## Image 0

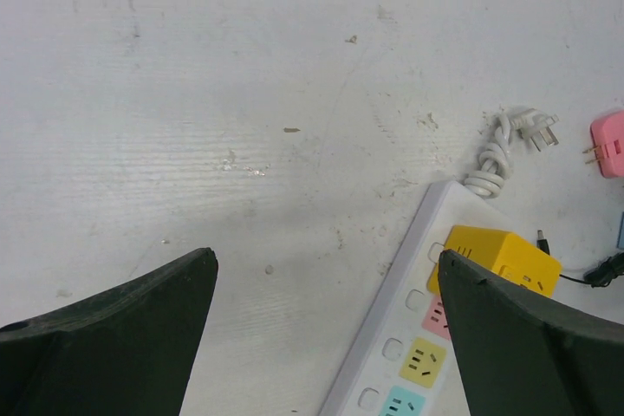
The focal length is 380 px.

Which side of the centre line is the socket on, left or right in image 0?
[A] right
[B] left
A
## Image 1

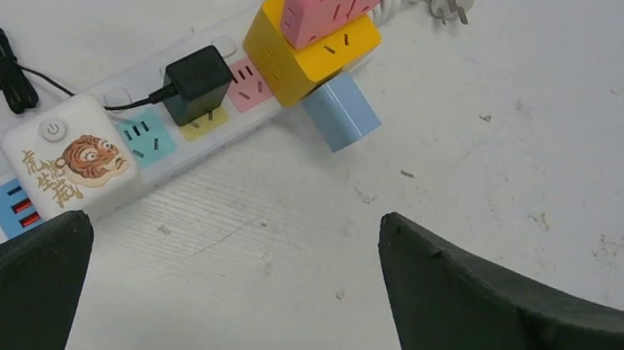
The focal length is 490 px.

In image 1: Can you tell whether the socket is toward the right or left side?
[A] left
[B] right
A
